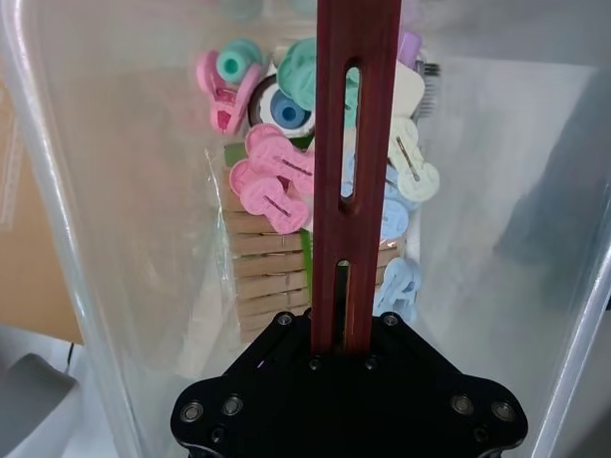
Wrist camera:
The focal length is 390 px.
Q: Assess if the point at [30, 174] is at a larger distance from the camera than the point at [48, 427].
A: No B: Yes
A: A
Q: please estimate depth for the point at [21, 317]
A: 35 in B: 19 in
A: B
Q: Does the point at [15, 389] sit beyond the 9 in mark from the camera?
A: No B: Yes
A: B
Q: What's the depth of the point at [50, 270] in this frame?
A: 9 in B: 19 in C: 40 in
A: B
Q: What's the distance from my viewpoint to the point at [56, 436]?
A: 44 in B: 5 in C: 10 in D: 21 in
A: D
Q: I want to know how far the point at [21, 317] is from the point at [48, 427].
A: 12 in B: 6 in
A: B
